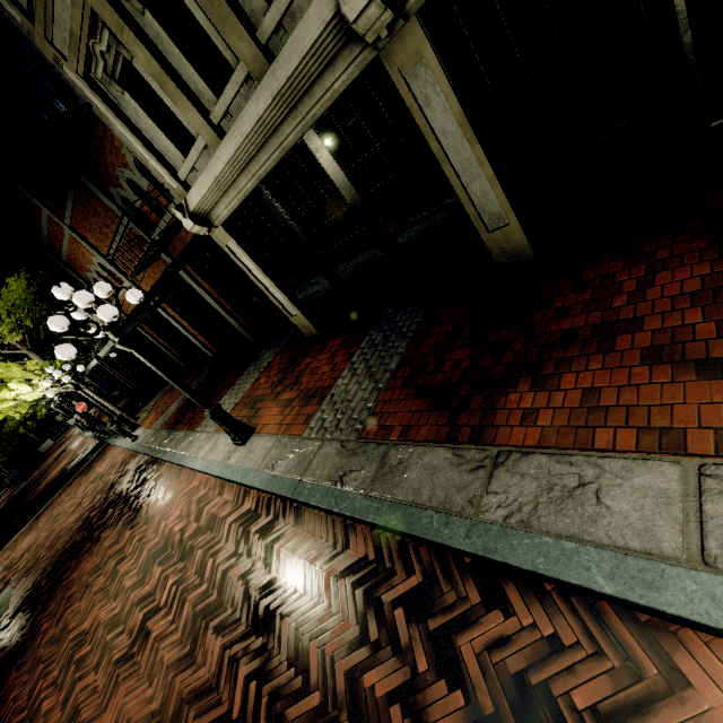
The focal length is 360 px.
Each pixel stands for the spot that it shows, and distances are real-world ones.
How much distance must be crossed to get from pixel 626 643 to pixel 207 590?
439 cm

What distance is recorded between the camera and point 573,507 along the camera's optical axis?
239 centimetres

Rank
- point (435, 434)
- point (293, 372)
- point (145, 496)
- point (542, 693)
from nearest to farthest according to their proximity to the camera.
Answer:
1. point (542, 693)
2. point (435, 434)
3. point (293, 372)
4. point (145, 496)

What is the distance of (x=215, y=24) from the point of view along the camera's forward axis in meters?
4.58

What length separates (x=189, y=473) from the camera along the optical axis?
7676 millimetres

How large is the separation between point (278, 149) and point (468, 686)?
20.2 feet

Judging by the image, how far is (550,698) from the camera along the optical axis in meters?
1.94

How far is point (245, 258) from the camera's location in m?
7.73

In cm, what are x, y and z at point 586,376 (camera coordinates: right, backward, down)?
(191, -306, 13)

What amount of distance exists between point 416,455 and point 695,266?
3004 millimetres

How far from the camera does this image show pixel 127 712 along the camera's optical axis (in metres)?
3.85

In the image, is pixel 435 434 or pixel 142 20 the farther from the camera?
pixel 142 20

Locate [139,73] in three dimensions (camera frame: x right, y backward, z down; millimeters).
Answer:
(-3476, -5660, -4502)

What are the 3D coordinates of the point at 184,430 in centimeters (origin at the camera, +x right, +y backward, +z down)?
(-476, -973, 187)

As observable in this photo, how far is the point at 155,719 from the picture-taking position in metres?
3.55

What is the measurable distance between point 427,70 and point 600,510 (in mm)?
4403

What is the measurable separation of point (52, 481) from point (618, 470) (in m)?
26.5

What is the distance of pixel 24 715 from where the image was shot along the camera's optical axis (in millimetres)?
5066

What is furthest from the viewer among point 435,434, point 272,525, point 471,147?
point 272,525

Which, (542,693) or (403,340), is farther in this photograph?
(403,340)

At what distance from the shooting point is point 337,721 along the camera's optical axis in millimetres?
2516

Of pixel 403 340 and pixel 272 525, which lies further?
pixel 403 340

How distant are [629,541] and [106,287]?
6750 millimetres
